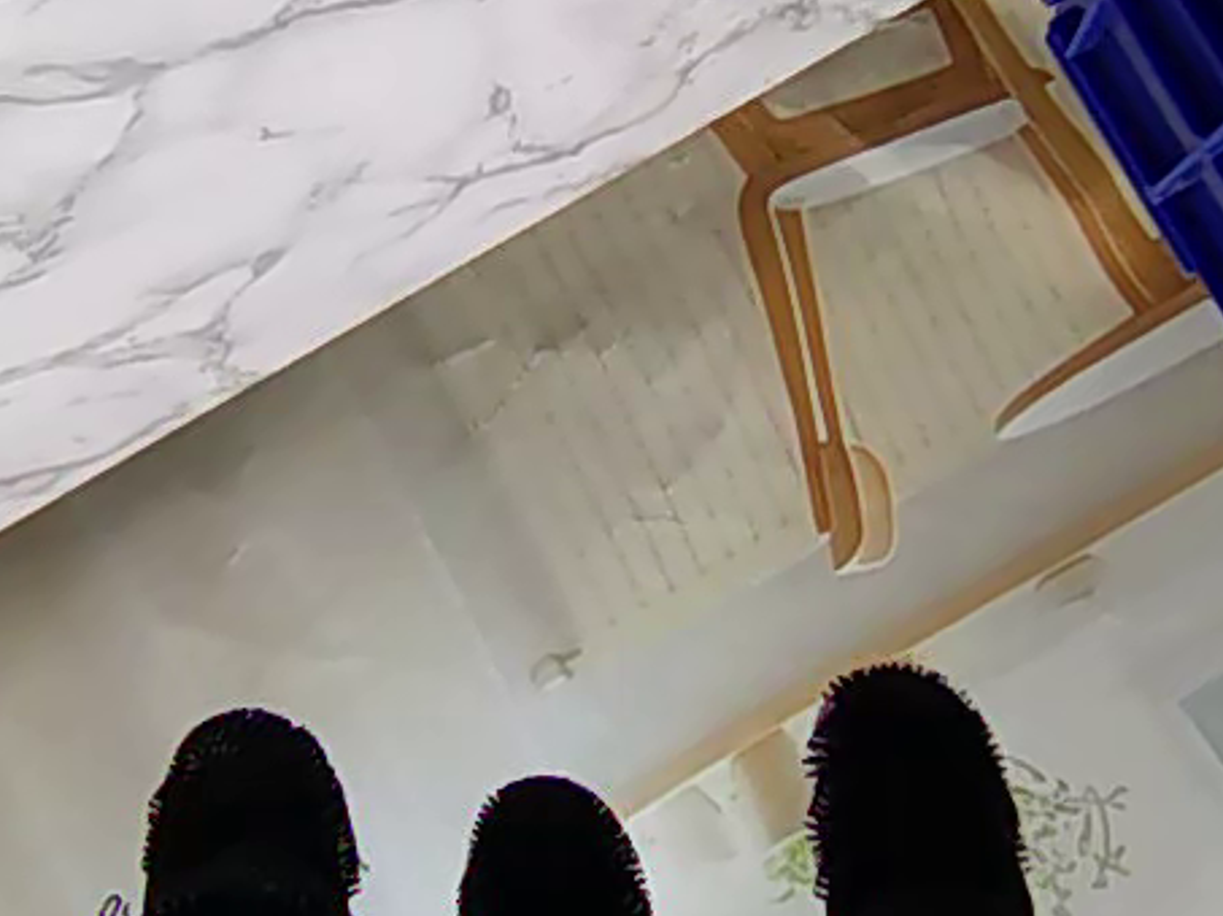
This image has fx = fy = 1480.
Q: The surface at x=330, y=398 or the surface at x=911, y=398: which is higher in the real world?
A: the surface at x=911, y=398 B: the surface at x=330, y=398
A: A
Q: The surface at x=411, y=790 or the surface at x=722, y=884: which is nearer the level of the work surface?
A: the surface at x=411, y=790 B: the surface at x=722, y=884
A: A
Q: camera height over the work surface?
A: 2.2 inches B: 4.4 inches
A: B
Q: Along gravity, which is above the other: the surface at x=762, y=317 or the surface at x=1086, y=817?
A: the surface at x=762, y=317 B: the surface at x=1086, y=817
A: B
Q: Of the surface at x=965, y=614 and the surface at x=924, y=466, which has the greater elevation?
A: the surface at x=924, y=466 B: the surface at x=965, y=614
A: B
